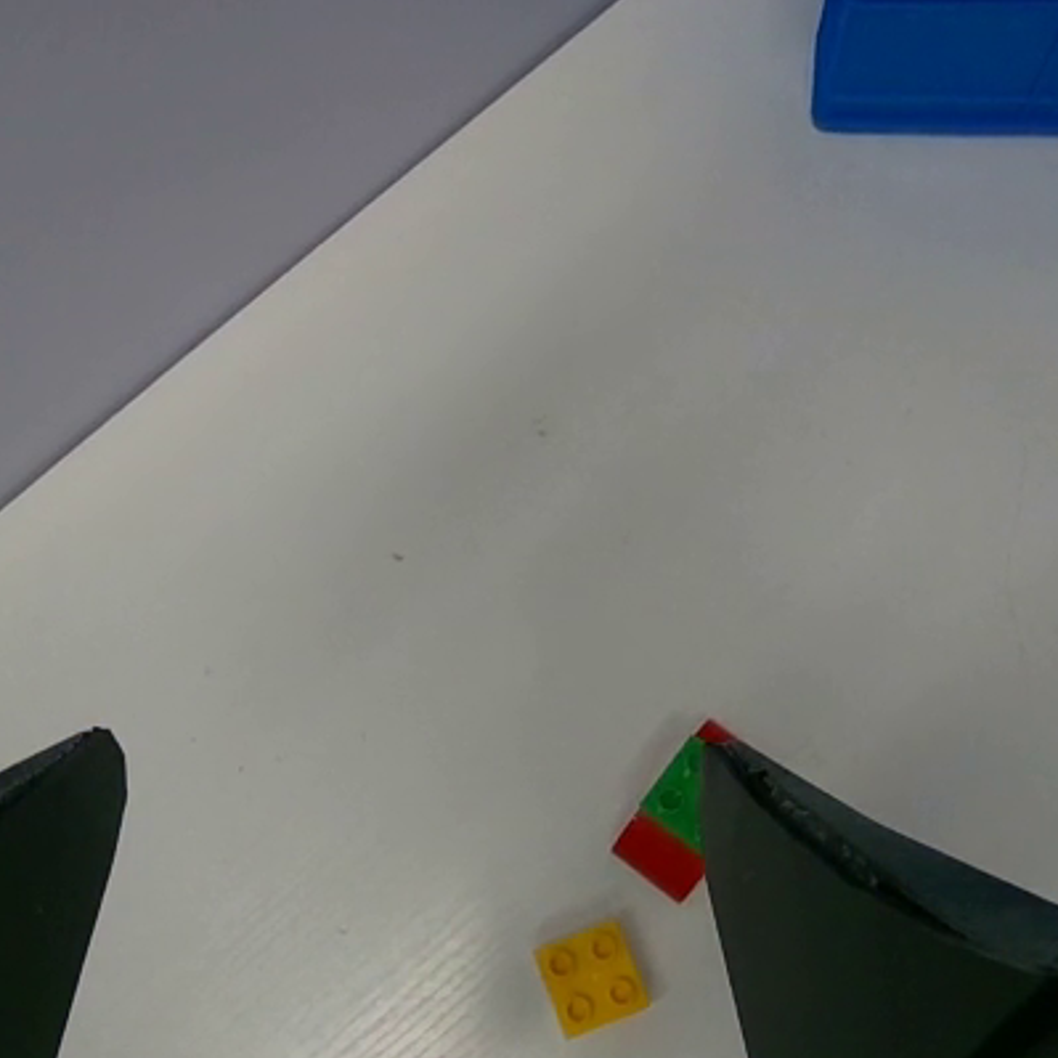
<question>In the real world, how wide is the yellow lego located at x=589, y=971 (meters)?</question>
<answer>Somewhere near 0.031 meters.</answer>
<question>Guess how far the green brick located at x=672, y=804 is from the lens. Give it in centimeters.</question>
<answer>35.3 centimeters, roughly.</answer>
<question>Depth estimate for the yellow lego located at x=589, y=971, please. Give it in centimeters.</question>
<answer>Looks like 36.0 centimeters.</answer>
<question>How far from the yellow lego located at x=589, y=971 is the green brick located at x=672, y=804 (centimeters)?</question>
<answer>Close to 6.6 centimeters.</answer>
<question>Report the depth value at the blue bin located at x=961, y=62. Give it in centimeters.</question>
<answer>Estimated at 41.8 centimeters.</answer>
